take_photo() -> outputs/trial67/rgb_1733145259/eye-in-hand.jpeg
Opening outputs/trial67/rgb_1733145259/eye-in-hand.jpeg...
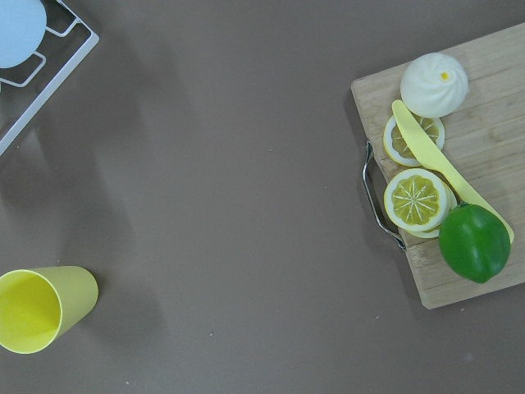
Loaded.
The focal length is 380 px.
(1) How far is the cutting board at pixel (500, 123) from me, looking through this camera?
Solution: 36.7 centimetres
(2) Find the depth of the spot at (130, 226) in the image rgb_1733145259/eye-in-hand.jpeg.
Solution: 41.7 centimetres
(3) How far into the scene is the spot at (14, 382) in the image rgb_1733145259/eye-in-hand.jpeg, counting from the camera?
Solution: 42.7 centimetres
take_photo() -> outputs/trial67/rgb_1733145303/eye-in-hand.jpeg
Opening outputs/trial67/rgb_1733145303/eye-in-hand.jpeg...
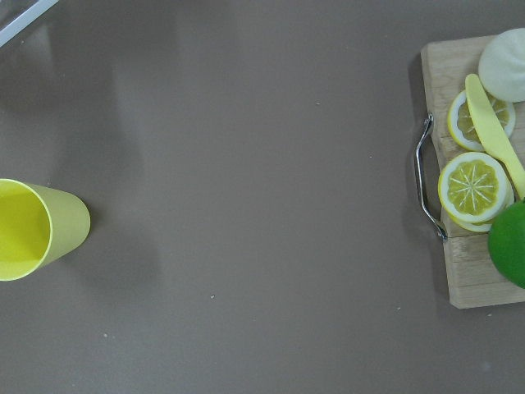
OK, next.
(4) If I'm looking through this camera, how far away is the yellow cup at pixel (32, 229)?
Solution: 35.2 centimetres
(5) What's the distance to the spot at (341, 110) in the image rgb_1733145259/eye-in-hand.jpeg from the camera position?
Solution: 39.7 centimetres
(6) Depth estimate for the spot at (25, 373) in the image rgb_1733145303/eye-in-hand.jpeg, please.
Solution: 36.5 centimetres
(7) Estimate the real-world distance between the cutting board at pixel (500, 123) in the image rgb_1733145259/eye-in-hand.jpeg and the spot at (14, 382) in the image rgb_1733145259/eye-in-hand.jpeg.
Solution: 58.5 centimetres
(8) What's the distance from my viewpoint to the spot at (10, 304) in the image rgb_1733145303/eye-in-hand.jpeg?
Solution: 36.4 centimetres
